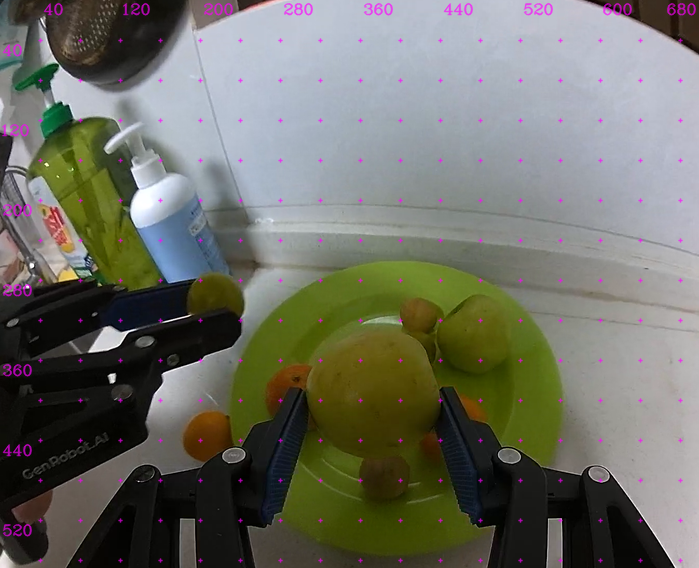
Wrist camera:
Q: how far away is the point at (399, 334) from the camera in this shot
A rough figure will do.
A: Roughly 11 centimeters.
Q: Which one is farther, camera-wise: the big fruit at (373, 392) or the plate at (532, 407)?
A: The plate, by depth.
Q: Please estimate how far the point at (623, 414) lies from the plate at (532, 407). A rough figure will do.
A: The distance is about 9 centimeters.
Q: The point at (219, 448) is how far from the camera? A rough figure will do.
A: It's about 17 centimeters away.
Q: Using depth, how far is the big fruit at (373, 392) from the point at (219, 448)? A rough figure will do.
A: They're about 14 centimeters apart.
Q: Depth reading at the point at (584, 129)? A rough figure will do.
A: I'd estimate 16 centimeters.
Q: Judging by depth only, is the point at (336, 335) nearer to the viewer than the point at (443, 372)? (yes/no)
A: no
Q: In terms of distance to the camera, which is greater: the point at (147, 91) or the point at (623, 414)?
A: the point at (147, 91)
